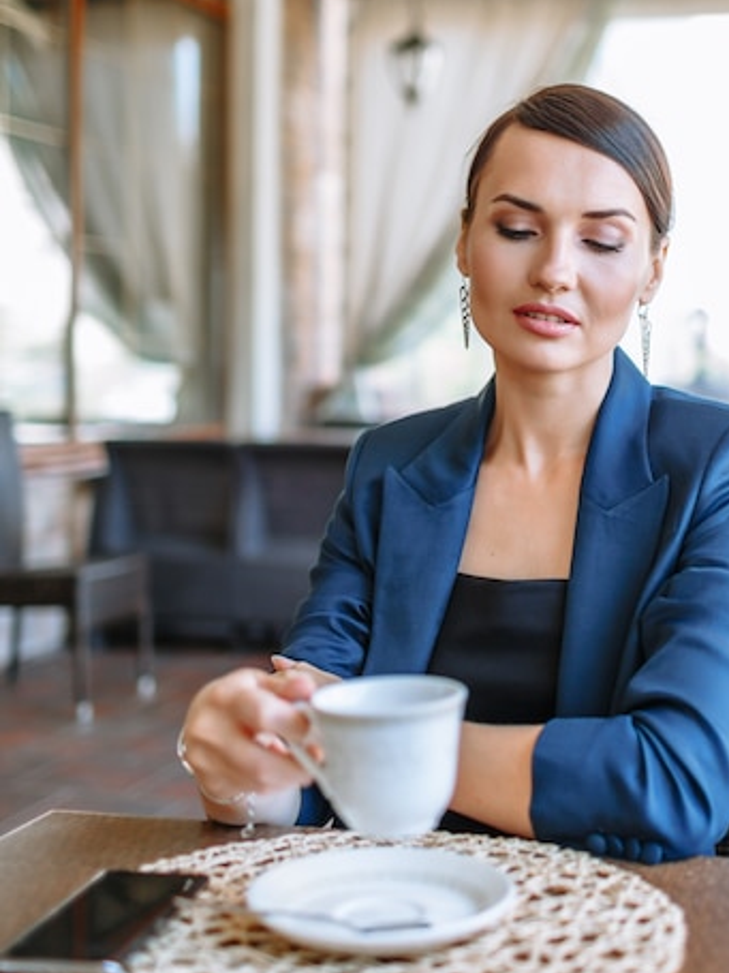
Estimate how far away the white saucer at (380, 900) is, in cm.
100.3
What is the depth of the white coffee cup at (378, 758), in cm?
88.4
